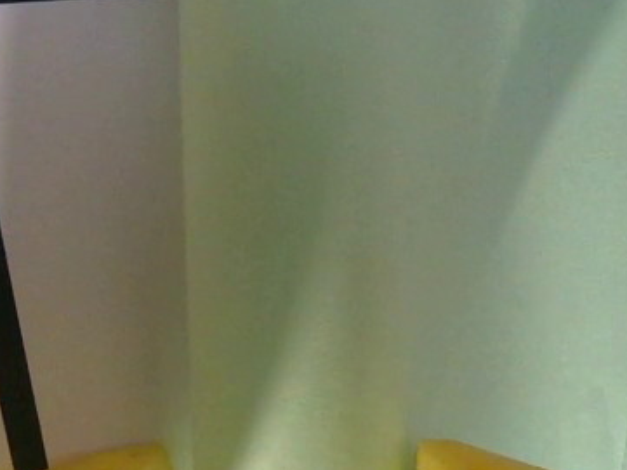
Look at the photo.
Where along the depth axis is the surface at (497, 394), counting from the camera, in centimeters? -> Around 11.4 cm.
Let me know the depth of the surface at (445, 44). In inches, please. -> About 3.7 in from the camera.
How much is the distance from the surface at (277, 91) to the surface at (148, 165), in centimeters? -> approx 1.8 cm
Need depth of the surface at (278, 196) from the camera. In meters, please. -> Somewhere near 0.082 m.
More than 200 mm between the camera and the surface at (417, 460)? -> Nope.
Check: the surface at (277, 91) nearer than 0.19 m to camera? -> Yep.
